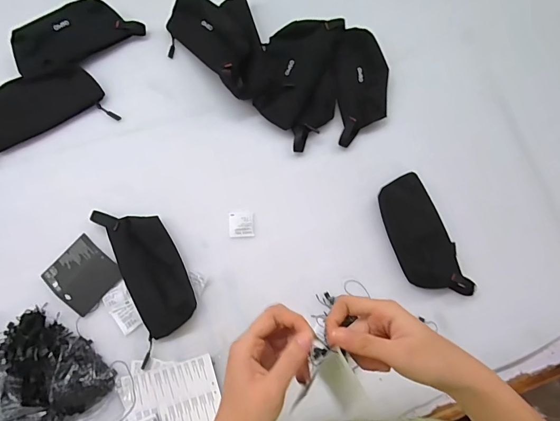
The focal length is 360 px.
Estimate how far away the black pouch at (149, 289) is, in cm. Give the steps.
Opposite edges: (92, 211), (145, 366)
Actual size: about 25.3 cm
Size in the image = sqrt((145 - 92)^2 + (366 - 211)^2) = 164 px
Distance = focal length * actual size / size in the image = 360 * 25.3 / 164 = 55.5 cm
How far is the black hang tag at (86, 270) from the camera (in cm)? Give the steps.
Opposite edges: (104, 253), (60, 299)
Actual size: about 9.8 cm
Size in the image = sqrt((104 - 60)^2 + (299 - 253)^2) = 64 px
Distance = focal length * actual size / size in the image = 360 * 9.8 / 64 = 55.1 cm
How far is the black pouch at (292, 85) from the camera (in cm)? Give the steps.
Opposite edges: (312, 19), (295, 152)
Actual size: about 22.9 cm
Size in the image = sqrt((312 - 295)^2 + (152 - 19)^2) = 134 px
Distance = focal length * actual size / size in the image = 360 * 22.9 / 134 = 61.5 cm
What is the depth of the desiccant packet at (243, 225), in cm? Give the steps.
Opposite edges: (241, 210), (241, 237)
Actual size: about 4.4 cm
Size in the image = 237 - 210 = 27 px
Distance = focal length * actual size / size in the image = 360 * 4.4 / 27 = 58.7 cm
